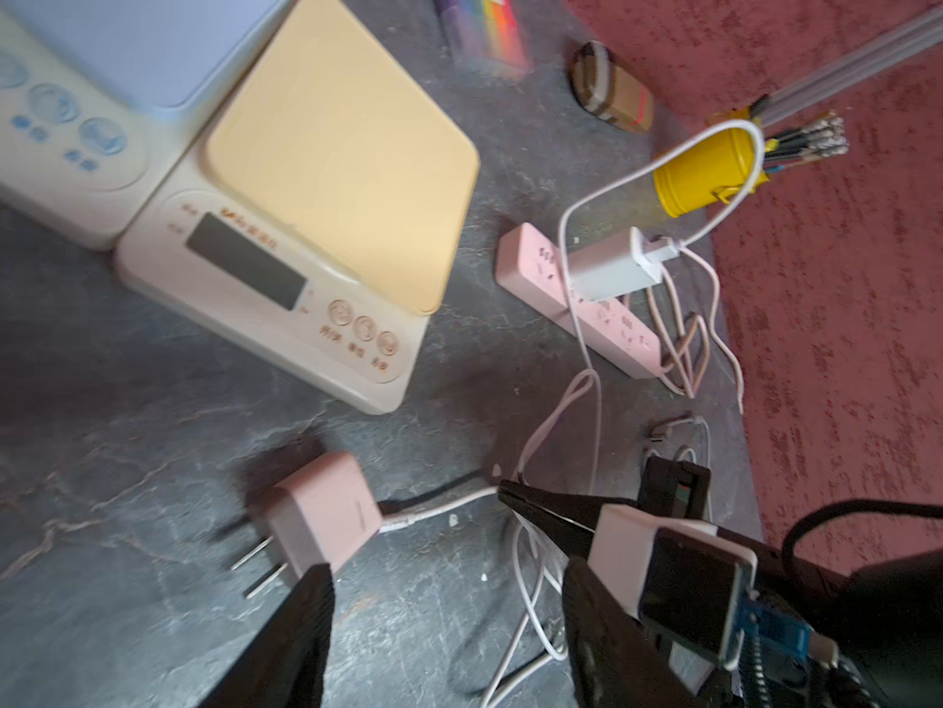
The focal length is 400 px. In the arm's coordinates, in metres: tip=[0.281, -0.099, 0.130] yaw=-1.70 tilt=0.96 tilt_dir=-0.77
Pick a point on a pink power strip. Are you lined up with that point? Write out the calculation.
Pink power strip: at (615, 332)
Where the gripper would land if lowered vertically: (301, 531)
Gap right in the picture ≈ 0.276 m
Gap up in the picture ≈ 0.132 m
Picture right, in the arm's axes = (cos(yaw), sin(yaw)) = (cos(-1.70), sin(-1.70)) = (-0.129, -0.992)
Picture up, in the arm's axes = (-sin(yaw), cos(yaw)) = (0.992, -0.129)
Move = gap right · picture right + gap up · picture up = 0.276 · (-0.129, -0.992) + 0.132 · (0.992, -0.129) = (0.095, -0.291) m
Goal = tip + move = (0.281, -0.099) + (0.095, -0.291) = (0.376, -0.390) m
Distance to move = √(0.095² + (-0.291)²) = 0.306 m
Lined up (within 0.02 m)? 0.306 ≥ 0.02, so no
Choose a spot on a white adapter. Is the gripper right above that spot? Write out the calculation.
White adapter: at (615, 265)
Where the gripper would land if lowered vertically: (301, 531)
Gap right in the picture ≈ 0.200 m
Gap up in the picture ≈ 0.155 m
Picture right, in the arm's axes = (cos(yaw), sin(yaw)) = (cos(-1.70), sin(-1.70)) = (-0.129, -0.992)
Picture up, in the arm's axes = (-sin(yaw), cos(yaw)) = (0.992, -0.129)
Move = gap right · picture right + gap up · picture up = 0.200 · (-0.129, -0.992) + 0.155 · (0.992, -0.129) = (0.128, -0.218) m
Goal = tip + move = (0.281, -0.099) + (0.128, -0.218) = (0.409, -0.317) m
Distance to move = √(0.128² + (-0.218)²) = 0.253 m
Lined up (within 0.02 m)? 0.253 ≥ 0.02, so no
